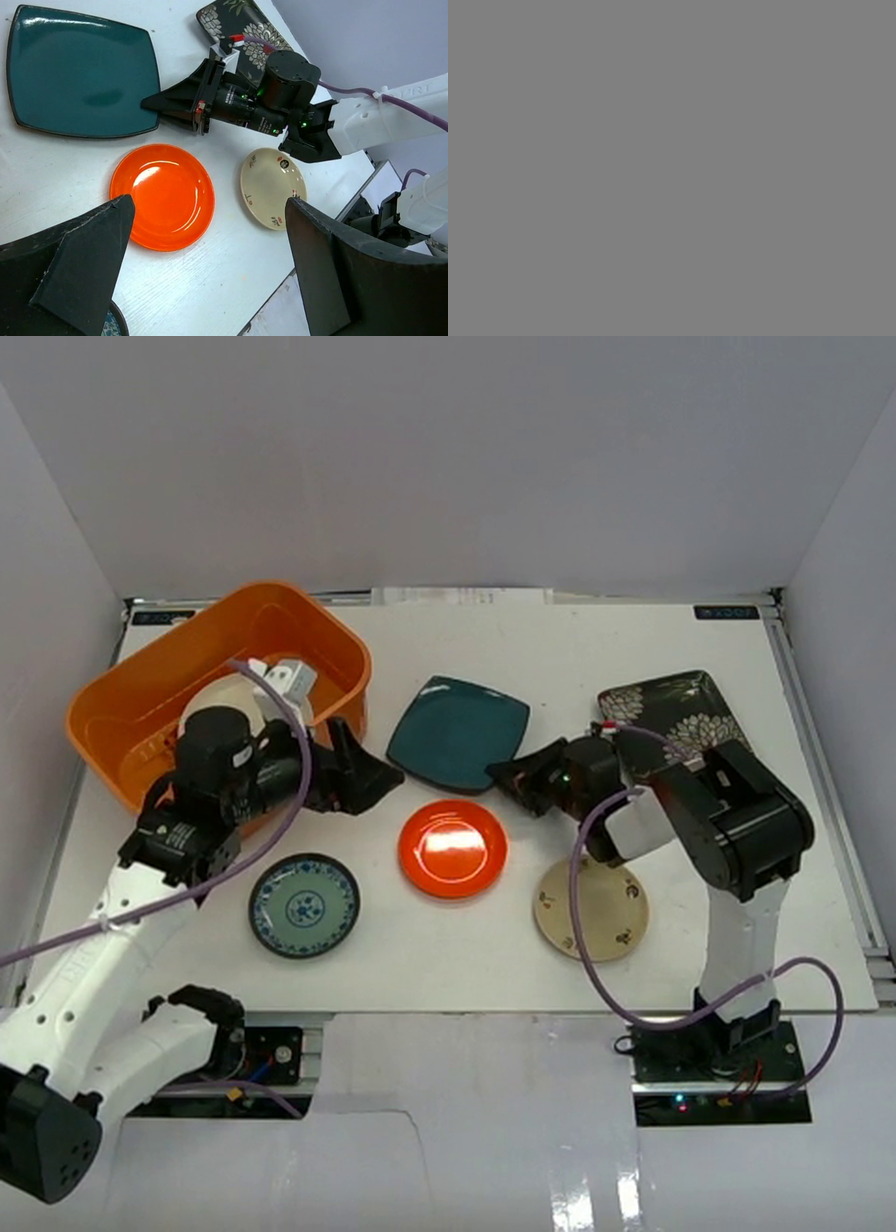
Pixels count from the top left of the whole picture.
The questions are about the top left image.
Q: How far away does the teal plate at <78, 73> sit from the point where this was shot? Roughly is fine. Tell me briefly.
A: Close to 0.38 m.
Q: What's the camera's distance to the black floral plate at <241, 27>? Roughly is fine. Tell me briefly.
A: Maybe 0.60 m.
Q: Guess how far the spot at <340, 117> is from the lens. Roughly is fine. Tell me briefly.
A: It's roughly 0.36 m from the lens.
